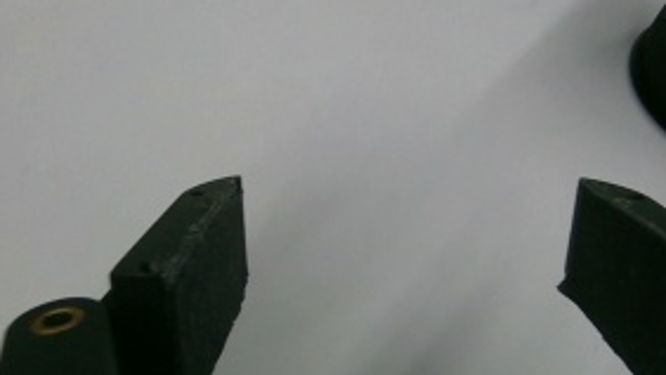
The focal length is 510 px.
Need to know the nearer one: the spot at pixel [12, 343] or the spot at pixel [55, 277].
The spot at pixel [12, 343] is in front.
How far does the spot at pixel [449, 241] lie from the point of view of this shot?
Maybe 16.8cm.
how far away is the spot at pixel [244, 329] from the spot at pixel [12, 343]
They're about 9.5cm apart.
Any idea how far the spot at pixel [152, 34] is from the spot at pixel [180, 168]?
About 6.8cm apart.
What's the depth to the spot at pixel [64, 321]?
I'd estimate 6.9cm.
